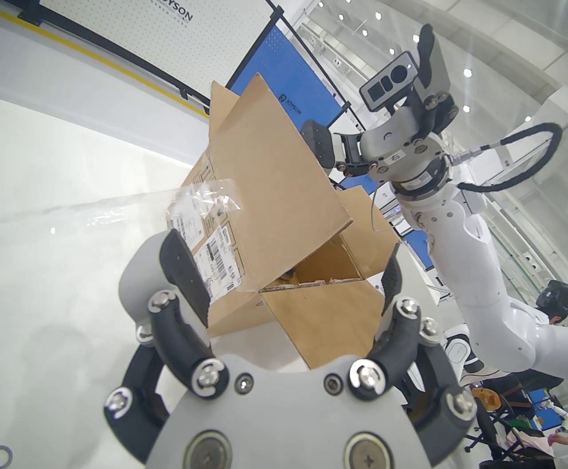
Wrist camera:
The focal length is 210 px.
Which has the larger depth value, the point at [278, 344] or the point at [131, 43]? the point at [131, 43]
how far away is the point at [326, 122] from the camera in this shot 296.6 centimeters
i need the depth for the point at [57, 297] 21.7 centimeters
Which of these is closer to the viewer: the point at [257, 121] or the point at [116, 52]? the point at [257, 121]
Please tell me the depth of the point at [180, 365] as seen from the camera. 6.2 centimeters
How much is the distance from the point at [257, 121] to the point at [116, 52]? 236.4 centimeters
